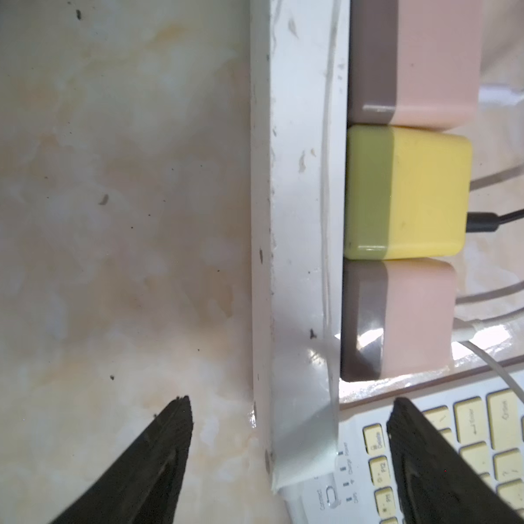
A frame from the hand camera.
- State the distance between the gripper fingertips and the white power strip located at 295,181. Use a full sentence.
- The straight-line distance between the gripper tips and the white power strip located at 295,181 is 7.0 centimetres.
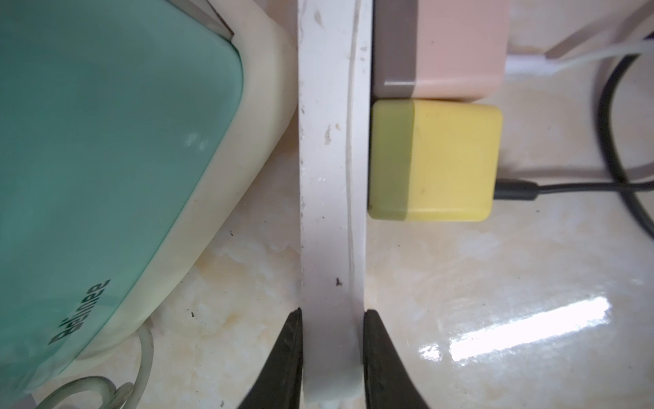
- State the distance between the gripper fingertips and the yellow charger located at 435,161. Use a full sentence.
- The straight-line distance between the gripper tips and the yellow charger located at 435,161 is 7.3 centimetres.
